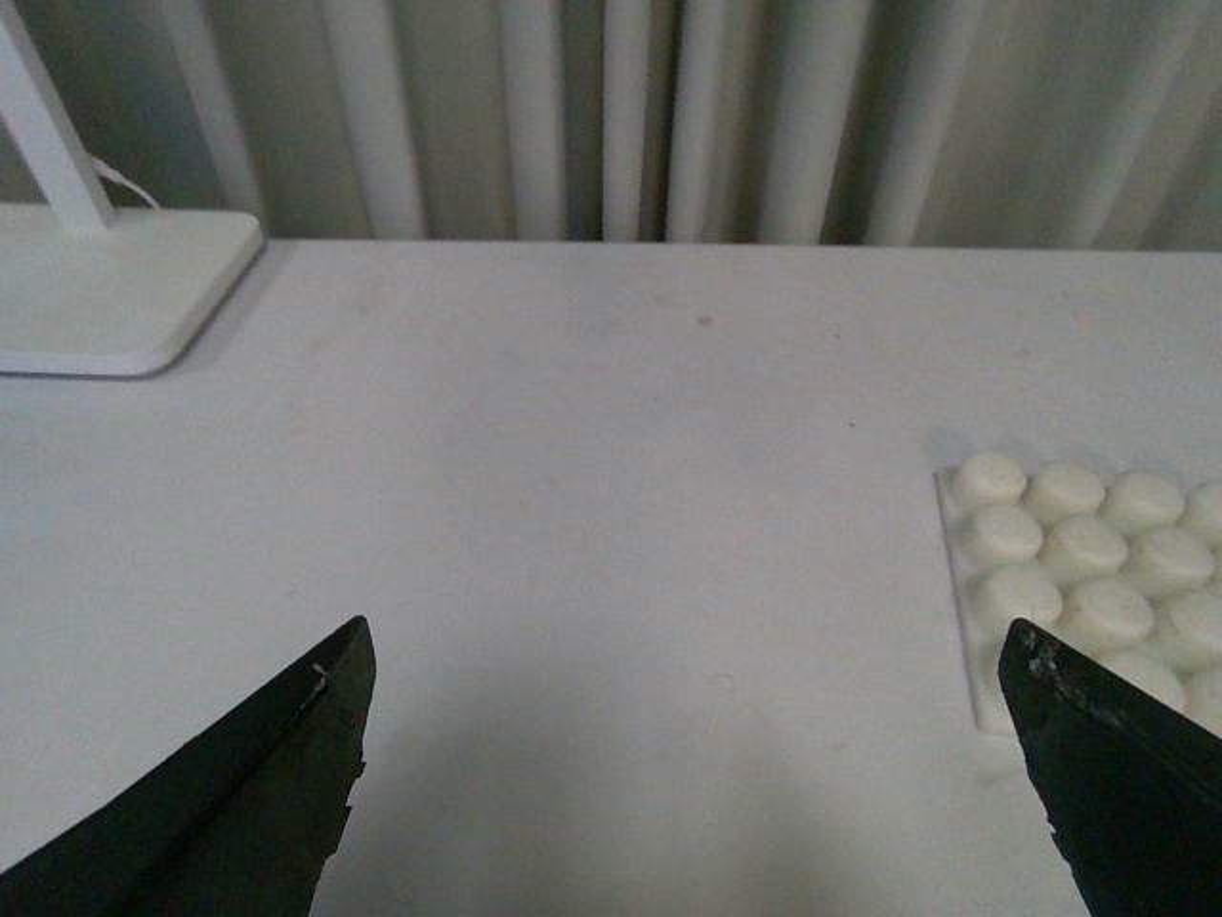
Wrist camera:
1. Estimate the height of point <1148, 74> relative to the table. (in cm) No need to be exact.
11
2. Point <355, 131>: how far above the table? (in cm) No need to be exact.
6
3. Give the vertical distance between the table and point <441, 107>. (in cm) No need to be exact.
7
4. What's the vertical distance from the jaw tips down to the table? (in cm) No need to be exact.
17
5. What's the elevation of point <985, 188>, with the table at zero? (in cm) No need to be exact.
2
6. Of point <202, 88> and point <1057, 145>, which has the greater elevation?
point <202, 88>
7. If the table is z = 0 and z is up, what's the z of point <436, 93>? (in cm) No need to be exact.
8
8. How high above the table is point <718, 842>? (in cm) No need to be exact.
0
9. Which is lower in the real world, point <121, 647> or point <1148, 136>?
point <121, 647>
